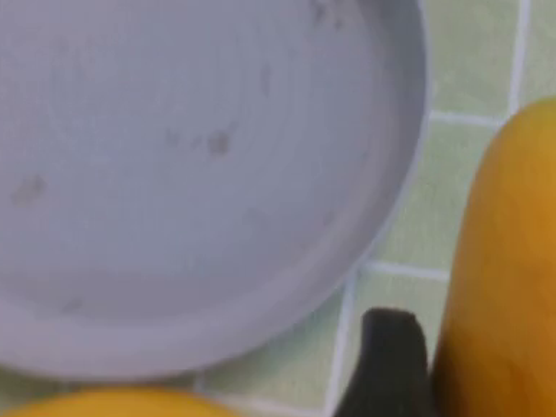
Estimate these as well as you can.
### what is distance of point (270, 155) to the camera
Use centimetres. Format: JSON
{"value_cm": 26.1}

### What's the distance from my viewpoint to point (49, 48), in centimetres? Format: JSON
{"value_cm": 27.4}

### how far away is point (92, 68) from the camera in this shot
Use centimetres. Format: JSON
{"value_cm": 27.2}

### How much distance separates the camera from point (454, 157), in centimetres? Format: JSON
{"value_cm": 25.5}

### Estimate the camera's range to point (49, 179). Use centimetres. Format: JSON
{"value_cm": 27.2}

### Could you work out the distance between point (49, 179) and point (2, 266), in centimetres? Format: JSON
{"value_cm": 3.0}

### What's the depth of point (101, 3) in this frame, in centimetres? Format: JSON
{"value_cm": 27.2}

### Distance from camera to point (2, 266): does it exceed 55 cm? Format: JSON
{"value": false}

